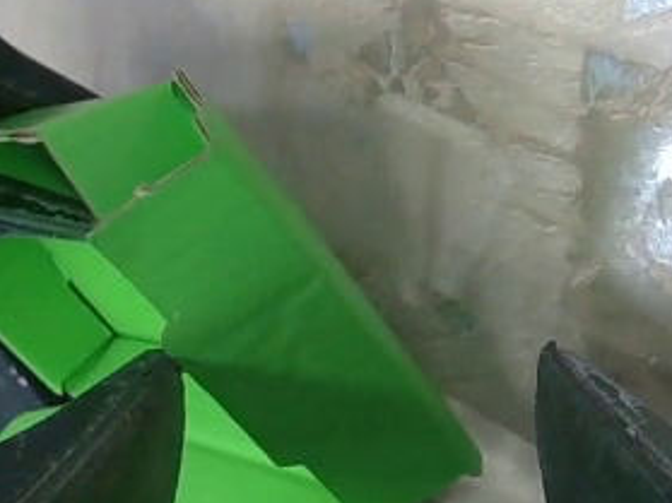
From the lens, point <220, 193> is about 13.8 centimeters away.
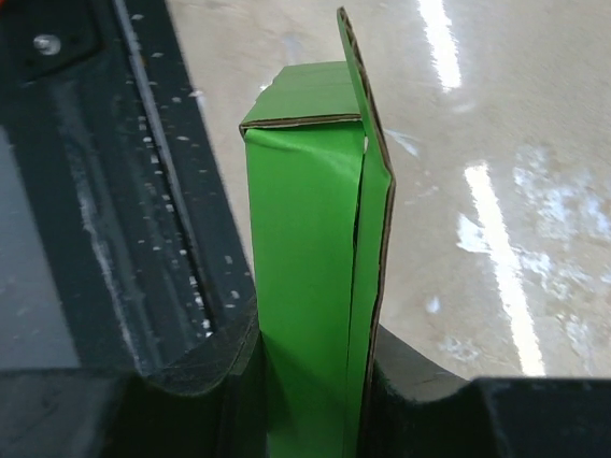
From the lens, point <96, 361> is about 31.0 centimeters away.
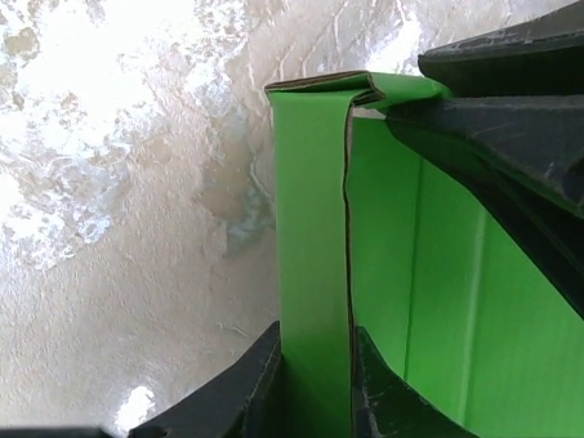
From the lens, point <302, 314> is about 10.5 centimeters away.
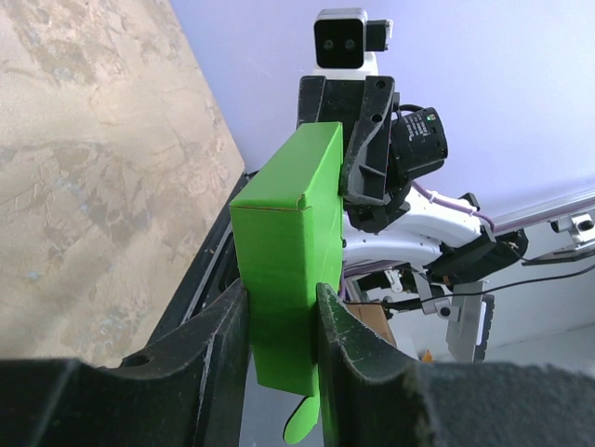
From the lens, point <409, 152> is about 36.1 centimeters away.
